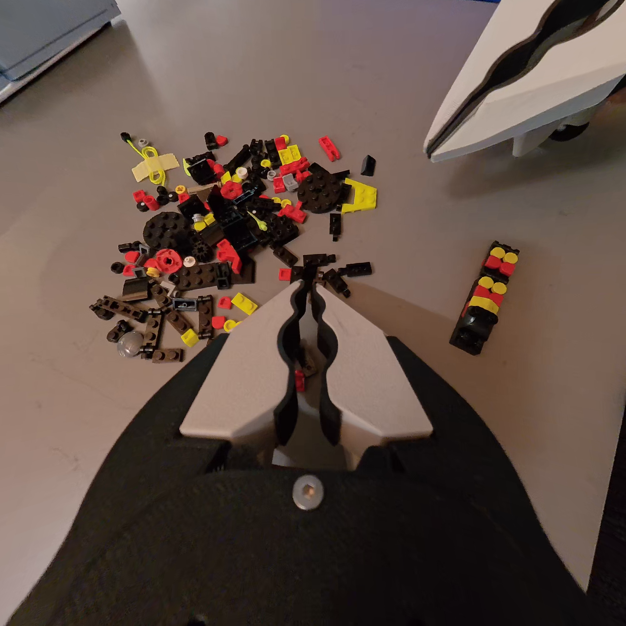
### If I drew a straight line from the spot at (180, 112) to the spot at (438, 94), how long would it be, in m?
0.227 meters

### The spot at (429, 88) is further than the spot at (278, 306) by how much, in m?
0.122 meters

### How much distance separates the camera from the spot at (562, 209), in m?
0.191 meters

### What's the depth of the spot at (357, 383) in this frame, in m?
0.077 meters

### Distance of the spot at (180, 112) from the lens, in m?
0.228 meters

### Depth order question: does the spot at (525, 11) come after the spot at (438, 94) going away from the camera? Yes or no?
no

